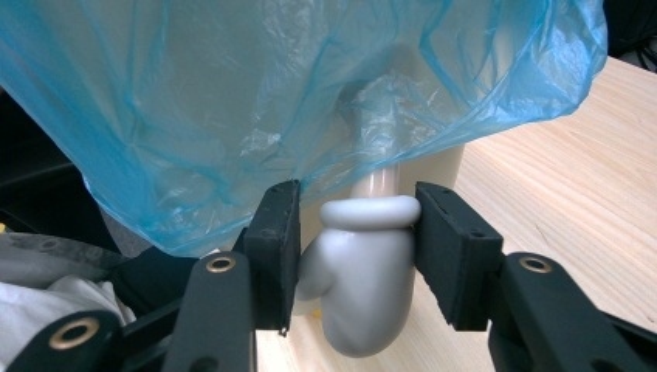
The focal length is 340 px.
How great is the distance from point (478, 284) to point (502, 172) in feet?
1.067

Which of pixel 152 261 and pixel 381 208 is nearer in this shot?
pixel 381 208

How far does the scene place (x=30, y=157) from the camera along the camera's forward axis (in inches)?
15.43

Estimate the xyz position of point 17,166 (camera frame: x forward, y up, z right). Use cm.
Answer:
(38.3, 2.2, -35.5)

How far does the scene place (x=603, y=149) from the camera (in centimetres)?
36.0

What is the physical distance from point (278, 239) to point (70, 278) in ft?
1.409

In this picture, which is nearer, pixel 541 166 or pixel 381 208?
pixel 381 208

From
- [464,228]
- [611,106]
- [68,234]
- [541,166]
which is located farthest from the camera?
[68,234]

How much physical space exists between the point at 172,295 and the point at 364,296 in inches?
14.81

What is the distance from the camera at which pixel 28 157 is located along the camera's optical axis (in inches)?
15.44

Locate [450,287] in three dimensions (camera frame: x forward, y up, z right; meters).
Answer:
(0.078, -0.024, 0.028)

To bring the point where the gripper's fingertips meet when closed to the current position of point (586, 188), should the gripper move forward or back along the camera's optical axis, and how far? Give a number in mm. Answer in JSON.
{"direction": "forward", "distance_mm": 219}

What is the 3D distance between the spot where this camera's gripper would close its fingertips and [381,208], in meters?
0.023

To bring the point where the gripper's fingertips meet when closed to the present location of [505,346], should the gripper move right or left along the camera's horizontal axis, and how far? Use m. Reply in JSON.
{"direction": "right", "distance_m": 0.028}

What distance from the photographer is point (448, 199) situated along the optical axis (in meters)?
0.091

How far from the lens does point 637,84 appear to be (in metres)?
0.422

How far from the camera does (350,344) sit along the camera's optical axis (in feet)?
0.302

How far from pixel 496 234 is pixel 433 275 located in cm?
2.1

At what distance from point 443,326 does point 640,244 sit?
188 millimetres

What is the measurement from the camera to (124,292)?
396 mm

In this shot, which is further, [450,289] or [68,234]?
[68,234]

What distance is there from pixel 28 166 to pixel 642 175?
0.655m

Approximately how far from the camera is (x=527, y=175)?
0.352 meters

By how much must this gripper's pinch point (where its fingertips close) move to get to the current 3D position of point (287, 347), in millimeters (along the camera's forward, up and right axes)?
(160, -125, -42)

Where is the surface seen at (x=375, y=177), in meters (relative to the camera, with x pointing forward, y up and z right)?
(0.108, 0.003, 0.015)

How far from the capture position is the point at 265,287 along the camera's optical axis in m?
0.075

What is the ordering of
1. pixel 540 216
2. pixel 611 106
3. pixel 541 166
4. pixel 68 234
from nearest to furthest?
pixel 540 216
pixel 541 166
pixel 611 106
pixel 68 234
